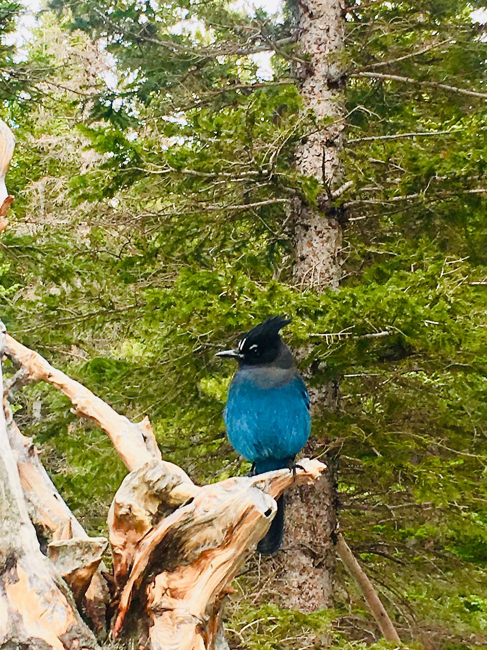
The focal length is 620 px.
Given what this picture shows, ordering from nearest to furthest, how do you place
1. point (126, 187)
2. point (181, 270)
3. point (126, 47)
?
point (181, 270) → point (126, 187) → point (126, 47)

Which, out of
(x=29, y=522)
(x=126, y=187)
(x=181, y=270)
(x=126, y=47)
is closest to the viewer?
(x=29, y=522)

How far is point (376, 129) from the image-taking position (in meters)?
7.08

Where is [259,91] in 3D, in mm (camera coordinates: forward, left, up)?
(4926, -126, 1855)

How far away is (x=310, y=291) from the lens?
4734mm

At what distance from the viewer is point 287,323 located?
3.66 metres

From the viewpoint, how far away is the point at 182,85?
682cm

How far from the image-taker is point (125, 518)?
105 inches

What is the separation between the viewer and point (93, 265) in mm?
5953

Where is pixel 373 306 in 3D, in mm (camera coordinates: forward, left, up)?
(4043, -847, 121)

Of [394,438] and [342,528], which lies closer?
[394,438]

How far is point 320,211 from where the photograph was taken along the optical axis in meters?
5.97

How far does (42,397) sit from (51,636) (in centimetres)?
579

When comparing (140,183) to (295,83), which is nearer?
(140,183)

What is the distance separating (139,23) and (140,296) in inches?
121

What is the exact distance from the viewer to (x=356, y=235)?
670 centimetres

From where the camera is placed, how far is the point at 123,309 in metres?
5.86

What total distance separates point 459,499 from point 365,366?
1316 mm

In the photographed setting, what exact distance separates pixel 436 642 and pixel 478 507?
3.38 metres

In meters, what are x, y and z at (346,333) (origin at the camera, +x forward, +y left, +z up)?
(4.31, -0.72, -0.06)

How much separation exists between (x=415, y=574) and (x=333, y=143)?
4542 mm

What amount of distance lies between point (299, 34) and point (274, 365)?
442 centimetres

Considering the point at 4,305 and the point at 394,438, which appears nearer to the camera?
the point at 394,438
